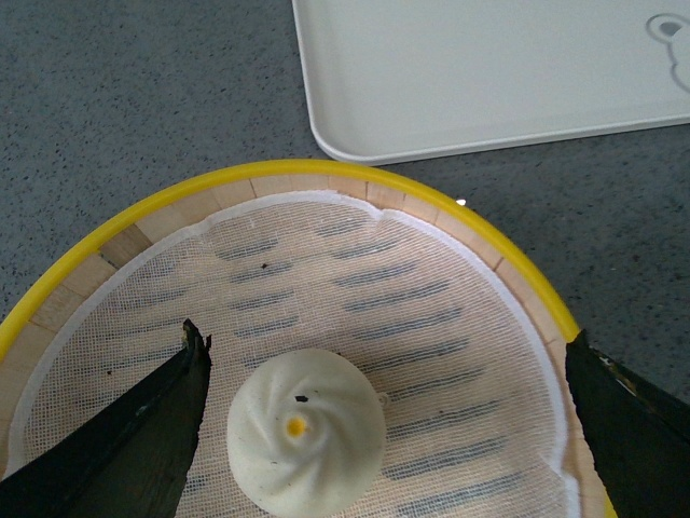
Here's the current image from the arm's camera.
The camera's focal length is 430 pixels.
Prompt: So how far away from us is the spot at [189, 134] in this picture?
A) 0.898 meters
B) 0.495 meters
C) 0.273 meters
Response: C) 0.273 meters

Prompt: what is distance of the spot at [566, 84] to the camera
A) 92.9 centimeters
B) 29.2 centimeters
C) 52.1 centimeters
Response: B) 29.2 centimeters

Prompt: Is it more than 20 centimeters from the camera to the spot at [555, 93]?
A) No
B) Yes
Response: B) Yes

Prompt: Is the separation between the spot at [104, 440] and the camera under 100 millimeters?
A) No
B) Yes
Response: B) Yes

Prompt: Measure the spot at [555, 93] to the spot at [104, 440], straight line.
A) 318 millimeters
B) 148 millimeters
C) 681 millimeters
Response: A) 318 millimeters

